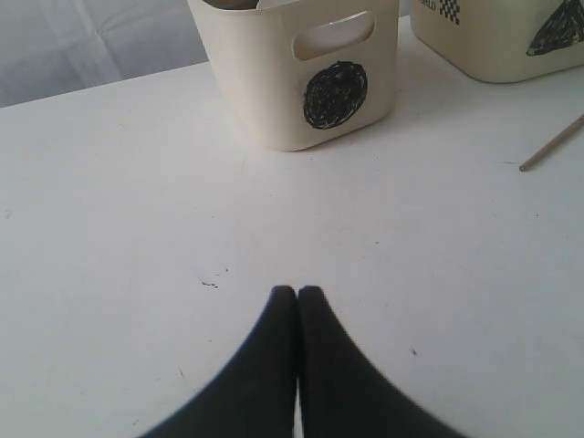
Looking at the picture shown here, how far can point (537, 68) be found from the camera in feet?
1.567

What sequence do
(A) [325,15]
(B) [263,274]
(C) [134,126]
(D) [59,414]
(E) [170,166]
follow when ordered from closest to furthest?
1. (D) [59,414]
2. (B) [263,274]
3. (A) [325,15]
4. (E) [170,166]
5. (C) [134,126]

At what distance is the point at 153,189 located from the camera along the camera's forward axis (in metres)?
0.461

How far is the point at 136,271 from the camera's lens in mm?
369

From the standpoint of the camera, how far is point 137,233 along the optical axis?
0.408 m

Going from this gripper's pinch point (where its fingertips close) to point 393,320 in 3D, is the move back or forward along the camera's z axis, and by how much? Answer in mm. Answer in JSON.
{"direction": "forward", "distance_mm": 170}

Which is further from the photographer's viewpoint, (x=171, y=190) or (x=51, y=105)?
(x=51, y=105)

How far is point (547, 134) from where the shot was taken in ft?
1.376

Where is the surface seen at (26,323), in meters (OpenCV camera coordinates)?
(-0.199, 0.094, 0.342)

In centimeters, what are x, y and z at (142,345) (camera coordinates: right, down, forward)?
(-10.0, 10.0, 30.8)

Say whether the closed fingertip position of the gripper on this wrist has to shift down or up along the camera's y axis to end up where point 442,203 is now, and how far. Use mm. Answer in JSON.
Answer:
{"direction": "up", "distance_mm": 28}

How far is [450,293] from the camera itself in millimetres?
300

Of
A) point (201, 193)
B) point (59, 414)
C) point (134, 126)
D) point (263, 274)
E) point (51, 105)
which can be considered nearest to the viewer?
point (59, 414)

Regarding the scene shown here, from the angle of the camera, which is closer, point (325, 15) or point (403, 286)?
point (403, 286)

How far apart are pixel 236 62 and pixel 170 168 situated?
0.149m

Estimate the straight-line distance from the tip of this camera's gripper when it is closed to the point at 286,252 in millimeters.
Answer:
238

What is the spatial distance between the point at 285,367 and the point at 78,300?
323 millimetres

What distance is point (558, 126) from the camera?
0.426m

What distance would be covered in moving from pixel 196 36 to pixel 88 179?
1.142ft

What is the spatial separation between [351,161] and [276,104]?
9.2cm

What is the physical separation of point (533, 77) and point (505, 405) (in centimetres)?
37.8

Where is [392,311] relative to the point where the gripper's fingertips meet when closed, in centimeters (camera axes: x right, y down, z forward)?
(6.5, 4.2, 17.6)

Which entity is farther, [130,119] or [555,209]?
[130,119]

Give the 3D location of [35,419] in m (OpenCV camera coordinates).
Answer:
(-0.155, 0.134, 0.276)

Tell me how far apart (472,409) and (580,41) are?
40.7cm

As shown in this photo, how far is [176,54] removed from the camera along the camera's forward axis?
0.747m

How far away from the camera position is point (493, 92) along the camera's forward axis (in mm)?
491
